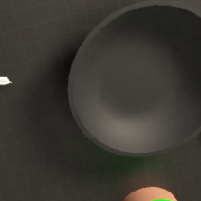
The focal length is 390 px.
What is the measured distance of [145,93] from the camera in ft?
0.85

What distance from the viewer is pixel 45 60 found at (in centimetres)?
23.6

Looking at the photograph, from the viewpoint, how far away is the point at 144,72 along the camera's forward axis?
0.25 metres

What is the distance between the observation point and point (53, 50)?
236mm

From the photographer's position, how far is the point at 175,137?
258mm

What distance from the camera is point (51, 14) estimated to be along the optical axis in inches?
8.98

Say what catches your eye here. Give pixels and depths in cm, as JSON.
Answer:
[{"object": "bowl", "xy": [149, 78], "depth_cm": 25.5}]
